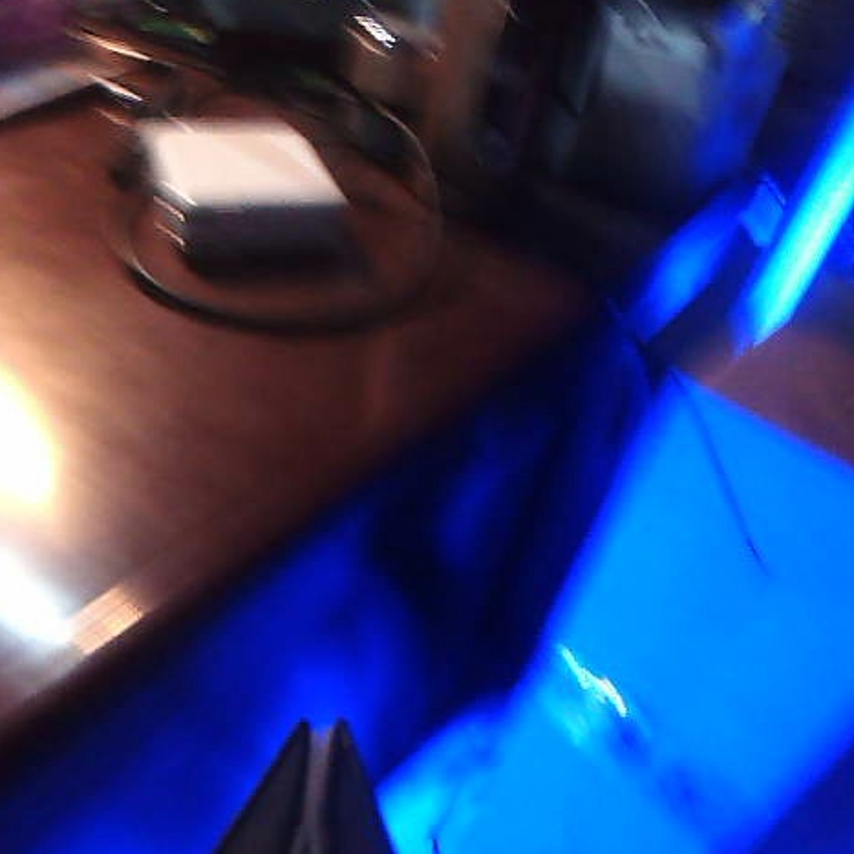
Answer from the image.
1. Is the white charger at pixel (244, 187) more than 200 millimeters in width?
no
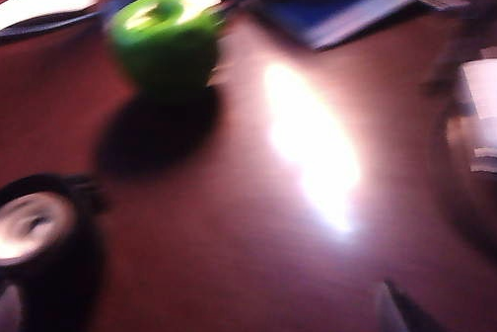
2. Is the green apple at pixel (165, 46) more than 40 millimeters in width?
yes
